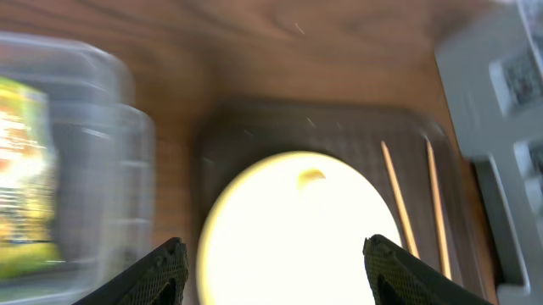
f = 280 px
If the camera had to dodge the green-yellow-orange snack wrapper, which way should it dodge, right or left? right
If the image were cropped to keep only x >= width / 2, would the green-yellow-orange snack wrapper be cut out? yes
